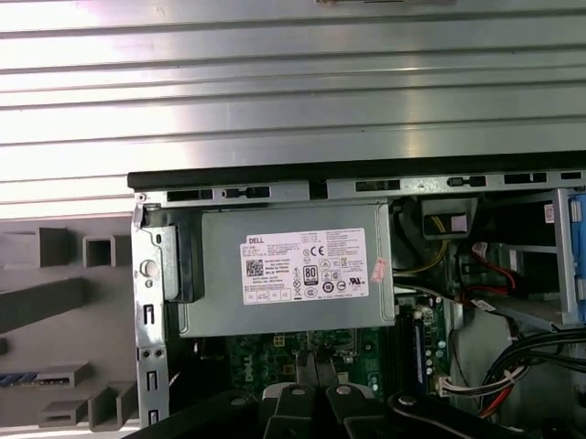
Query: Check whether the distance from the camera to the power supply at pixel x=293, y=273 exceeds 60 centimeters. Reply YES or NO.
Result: NO
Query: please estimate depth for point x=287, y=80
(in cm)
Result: 39.0 centimeters
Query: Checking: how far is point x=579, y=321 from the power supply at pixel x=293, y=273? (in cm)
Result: 18.2 centimeters
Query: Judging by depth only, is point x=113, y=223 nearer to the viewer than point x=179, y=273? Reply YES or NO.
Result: NO
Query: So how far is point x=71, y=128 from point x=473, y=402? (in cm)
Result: 50.0 centimeters
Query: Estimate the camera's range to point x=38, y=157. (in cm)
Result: 38.2 centimeters
